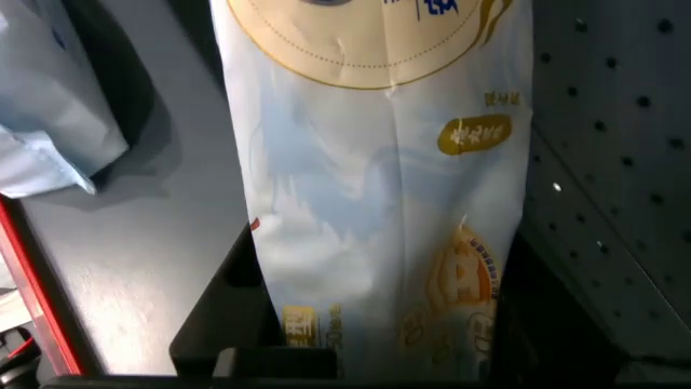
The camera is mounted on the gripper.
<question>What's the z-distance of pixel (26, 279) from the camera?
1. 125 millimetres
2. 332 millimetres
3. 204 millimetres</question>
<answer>3</answer>
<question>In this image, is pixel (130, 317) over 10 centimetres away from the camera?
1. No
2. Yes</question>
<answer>2</answer>
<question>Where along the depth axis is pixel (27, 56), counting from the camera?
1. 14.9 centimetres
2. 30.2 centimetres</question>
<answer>1</answer>
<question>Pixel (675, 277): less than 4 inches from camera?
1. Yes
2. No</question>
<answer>2</answer>
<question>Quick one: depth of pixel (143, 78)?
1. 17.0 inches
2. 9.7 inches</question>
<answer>2</answer>
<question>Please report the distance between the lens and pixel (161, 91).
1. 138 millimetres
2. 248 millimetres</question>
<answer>2</answer>
